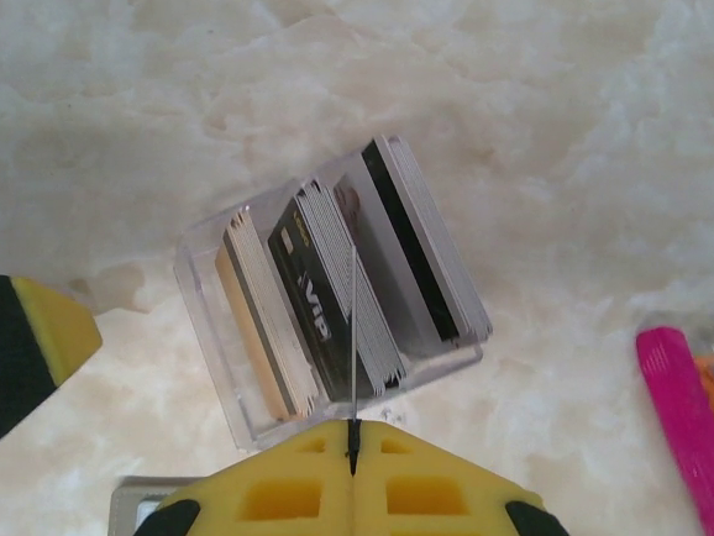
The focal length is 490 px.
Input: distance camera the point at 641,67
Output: 294 millimeters.
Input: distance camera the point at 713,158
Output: 284 millimeters.
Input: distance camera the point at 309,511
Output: 71 millimeters.
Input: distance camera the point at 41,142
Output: 271 millimeters.
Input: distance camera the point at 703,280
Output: 269 millimeters.
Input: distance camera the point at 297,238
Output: 206 millimeters.
